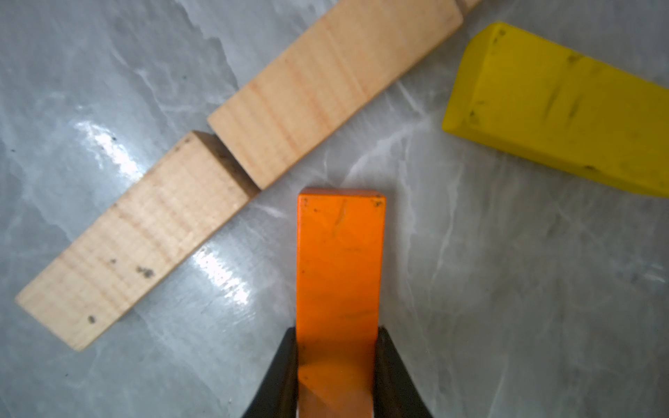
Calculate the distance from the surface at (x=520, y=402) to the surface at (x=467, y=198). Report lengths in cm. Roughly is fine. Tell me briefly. It's about 10 cm.
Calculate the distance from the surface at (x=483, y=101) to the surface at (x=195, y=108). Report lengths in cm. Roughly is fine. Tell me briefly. It's about 9 cm.
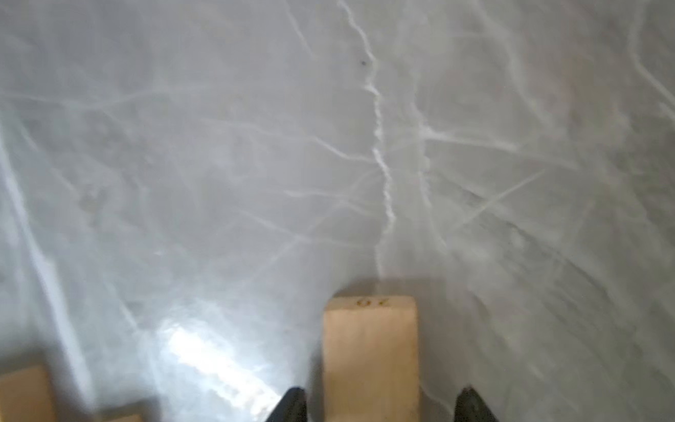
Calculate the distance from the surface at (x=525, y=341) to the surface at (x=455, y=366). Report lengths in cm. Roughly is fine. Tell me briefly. It's about 2 cm.
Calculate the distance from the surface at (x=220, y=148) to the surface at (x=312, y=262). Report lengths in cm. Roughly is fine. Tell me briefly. It's about 4 cm.
